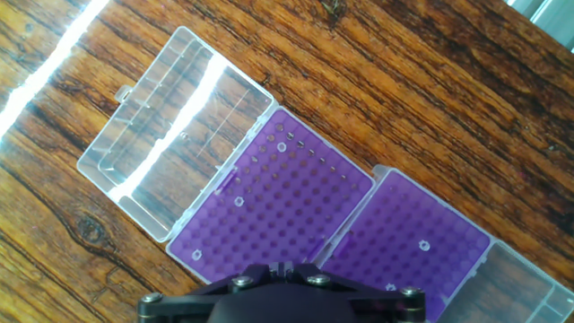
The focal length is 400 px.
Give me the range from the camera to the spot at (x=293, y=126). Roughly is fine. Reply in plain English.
Approximately 26cm.
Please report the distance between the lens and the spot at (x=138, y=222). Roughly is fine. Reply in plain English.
Estimated at 28cm.
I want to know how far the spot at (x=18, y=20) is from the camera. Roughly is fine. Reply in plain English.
Estimated at 30cm.
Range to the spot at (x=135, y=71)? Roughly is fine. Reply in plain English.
Close to 30cm.
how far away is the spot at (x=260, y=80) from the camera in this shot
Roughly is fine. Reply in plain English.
30cm.
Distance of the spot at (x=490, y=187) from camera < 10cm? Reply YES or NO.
NO.
